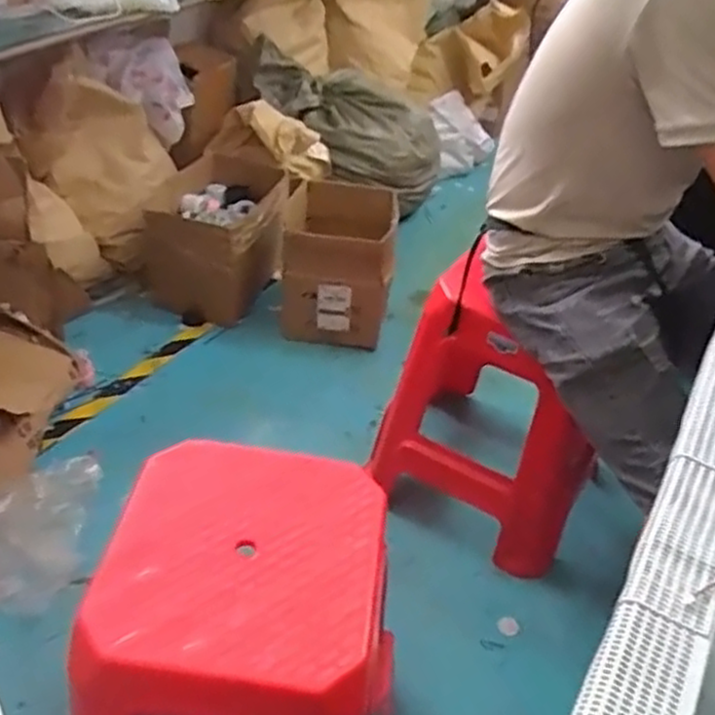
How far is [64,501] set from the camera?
131.9 cm

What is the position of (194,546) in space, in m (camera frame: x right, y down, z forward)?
(-0.174, 0.202, 0.793)

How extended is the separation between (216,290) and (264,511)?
106.7cm

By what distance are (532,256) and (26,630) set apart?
0.978 meters

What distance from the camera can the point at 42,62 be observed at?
1.404 m

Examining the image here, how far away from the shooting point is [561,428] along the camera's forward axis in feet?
4.040

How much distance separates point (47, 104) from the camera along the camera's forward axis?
5.076 feet

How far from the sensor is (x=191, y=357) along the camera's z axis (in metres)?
1.729

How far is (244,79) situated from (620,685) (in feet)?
6.600

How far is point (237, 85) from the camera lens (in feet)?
6.983

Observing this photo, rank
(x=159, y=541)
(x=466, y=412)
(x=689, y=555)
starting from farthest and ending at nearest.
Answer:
(x=466, y=412), (x=159, y=541), (x=689, y=555)

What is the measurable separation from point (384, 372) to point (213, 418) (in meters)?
0.410

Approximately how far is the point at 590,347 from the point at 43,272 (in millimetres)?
1179

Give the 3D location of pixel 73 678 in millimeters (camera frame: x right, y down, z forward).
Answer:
(-262, 296, 688)

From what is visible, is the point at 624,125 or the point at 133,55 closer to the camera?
the point at 624,125

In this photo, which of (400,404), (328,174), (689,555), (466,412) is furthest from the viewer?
(328,174)

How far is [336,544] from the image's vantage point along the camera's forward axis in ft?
2.700

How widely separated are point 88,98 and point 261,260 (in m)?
0.522

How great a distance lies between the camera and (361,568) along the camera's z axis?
80.6cm

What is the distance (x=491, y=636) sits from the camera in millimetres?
1300

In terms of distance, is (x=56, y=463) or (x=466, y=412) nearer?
(x=56, y=463)

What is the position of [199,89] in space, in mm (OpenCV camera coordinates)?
(-439, -744, 2039)

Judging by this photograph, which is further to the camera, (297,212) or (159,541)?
(297,212)
